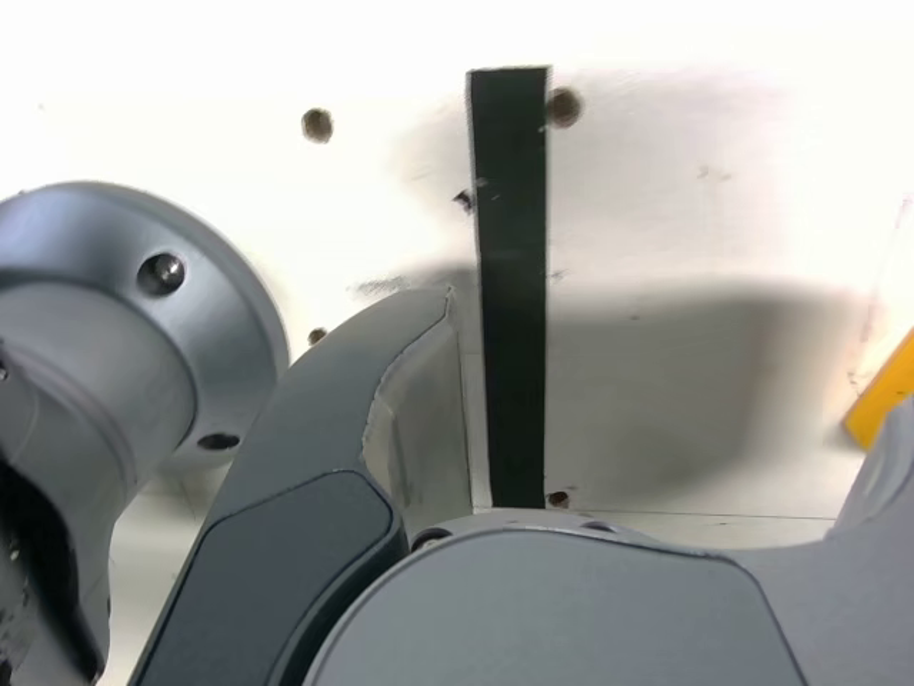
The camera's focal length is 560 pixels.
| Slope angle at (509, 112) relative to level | 0° |
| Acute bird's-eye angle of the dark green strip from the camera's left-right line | 86° |
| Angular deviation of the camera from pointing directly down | 31° |
